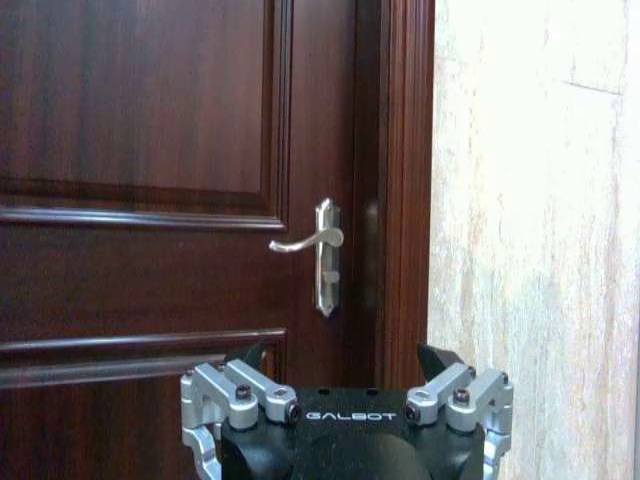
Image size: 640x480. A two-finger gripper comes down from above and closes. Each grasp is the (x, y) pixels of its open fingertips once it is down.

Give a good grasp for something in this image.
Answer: [[302, 227], [305, 255]]

